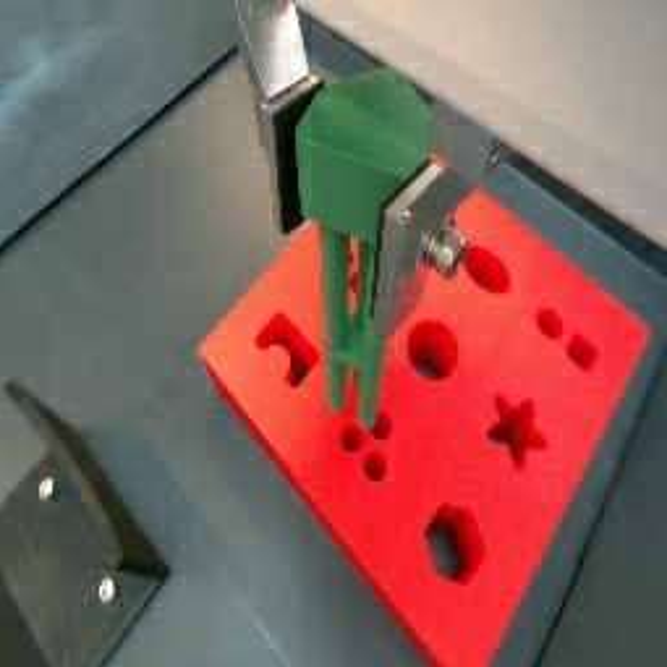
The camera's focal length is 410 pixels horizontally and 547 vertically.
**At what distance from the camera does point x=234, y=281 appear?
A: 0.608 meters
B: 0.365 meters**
B

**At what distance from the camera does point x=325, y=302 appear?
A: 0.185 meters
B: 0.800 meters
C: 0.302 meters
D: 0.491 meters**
A

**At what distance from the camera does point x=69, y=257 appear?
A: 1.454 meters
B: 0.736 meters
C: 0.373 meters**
C

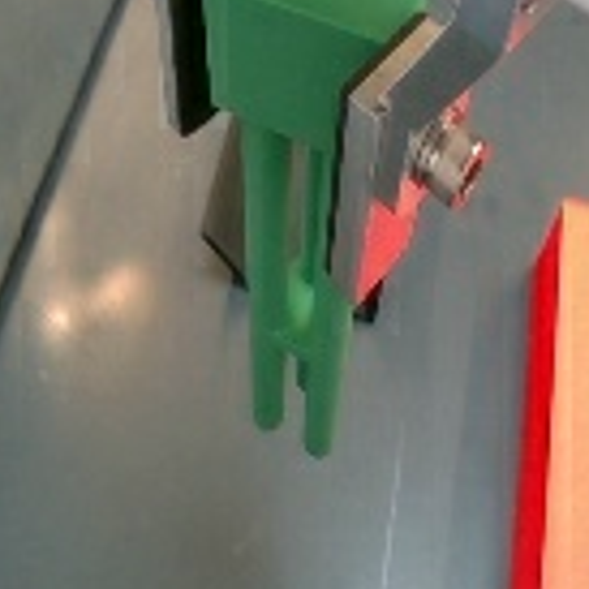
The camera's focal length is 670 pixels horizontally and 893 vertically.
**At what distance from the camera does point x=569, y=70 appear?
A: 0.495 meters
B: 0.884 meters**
A

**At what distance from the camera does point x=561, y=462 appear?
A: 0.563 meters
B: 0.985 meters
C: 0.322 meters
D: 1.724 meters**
C

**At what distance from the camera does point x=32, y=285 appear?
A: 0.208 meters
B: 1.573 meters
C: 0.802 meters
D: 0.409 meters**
D

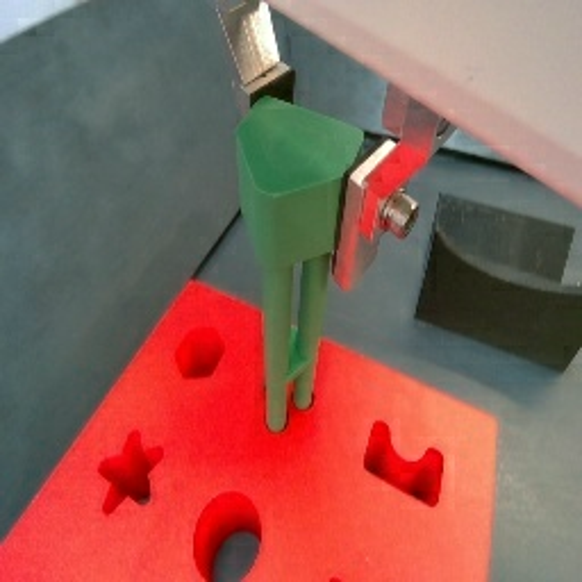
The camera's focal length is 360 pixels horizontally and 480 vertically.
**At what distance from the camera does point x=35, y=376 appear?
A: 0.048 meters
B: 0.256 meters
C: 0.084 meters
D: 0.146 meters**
B

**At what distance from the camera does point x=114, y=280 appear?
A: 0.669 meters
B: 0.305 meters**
B

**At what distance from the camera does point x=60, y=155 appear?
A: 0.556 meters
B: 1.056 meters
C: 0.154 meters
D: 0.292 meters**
D

